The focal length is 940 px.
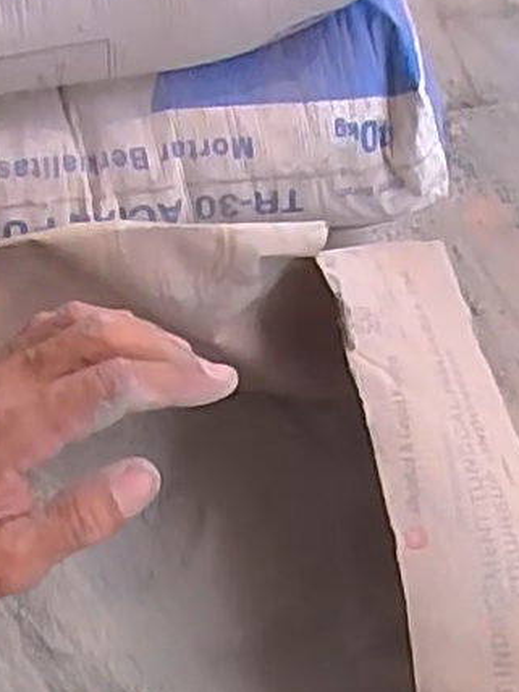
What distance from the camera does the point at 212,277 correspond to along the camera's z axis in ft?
1.68

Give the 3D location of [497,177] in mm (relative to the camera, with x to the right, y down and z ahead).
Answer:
(206, -148, 888)

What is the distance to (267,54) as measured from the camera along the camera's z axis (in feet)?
2.21

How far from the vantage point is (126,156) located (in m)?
0.67

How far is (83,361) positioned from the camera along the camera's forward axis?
0.35m

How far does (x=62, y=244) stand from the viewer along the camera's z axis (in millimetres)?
479

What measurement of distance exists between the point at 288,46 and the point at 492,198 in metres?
0.28

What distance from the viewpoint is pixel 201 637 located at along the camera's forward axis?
605mm

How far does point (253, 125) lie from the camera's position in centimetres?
68.1

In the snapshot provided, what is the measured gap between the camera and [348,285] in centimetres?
53.5

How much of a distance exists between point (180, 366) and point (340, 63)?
15.53 inches

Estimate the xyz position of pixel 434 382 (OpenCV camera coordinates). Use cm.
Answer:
(9.4, 2.1, 53.7)

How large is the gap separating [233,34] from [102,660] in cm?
41.4

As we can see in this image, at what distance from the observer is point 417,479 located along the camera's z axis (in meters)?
0.51

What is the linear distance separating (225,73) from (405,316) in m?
0.24

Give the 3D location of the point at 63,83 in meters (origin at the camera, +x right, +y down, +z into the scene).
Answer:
(-0.137, -0.181, 0.653)
